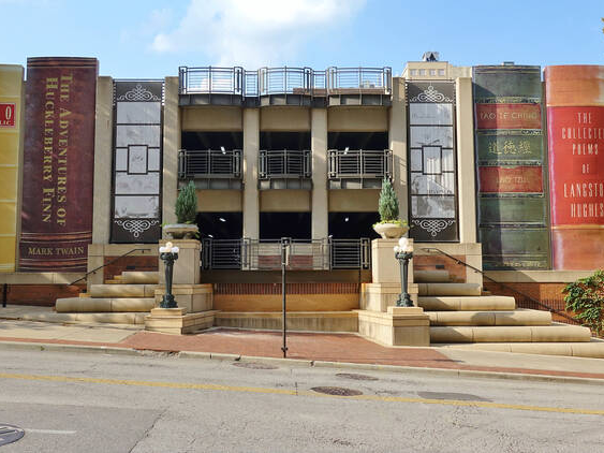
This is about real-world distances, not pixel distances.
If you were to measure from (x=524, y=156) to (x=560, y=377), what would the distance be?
13920 mm

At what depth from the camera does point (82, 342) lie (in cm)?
1352

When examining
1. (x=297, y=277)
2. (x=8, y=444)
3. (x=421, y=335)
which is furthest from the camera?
(x=297, y=277)

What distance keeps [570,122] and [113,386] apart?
22566 mm

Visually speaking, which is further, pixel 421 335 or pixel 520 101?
pixel 520 101

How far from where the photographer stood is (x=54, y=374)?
976cm

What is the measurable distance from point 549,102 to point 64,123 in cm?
2160

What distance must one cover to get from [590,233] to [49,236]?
2354 centimetres

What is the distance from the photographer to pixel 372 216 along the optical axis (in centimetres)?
2961

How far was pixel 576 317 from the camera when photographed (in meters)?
22.7

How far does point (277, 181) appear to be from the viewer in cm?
2407

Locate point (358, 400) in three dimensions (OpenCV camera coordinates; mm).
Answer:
(945, 2902, 8972)

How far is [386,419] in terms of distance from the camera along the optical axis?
7776 millimetres

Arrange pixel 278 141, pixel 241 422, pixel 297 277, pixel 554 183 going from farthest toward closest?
1. pixel 278 141
2. pixel 554 183
3. pixel 297 277
4. pixel 241 422

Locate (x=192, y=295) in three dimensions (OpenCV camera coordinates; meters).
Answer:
(-3.68, 2.32, 17.96)

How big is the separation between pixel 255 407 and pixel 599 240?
20.9 m

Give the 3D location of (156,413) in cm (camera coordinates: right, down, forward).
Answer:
(-199, 255, 727)

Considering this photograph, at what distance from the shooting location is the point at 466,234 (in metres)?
23.8

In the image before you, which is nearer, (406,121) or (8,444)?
(8,444)

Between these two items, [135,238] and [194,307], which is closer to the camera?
[194,307]

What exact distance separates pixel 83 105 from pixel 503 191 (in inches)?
751

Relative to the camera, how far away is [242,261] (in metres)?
23.0

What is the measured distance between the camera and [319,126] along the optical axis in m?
24.7
